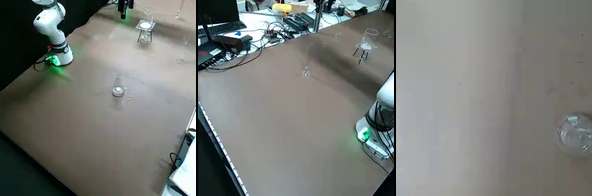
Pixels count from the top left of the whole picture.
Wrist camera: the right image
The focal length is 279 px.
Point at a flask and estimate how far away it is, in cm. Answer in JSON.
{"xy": [577, 133], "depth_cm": 59.9}
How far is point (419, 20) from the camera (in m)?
0.58
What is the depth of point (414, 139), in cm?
61.8
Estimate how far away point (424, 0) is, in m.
0.58
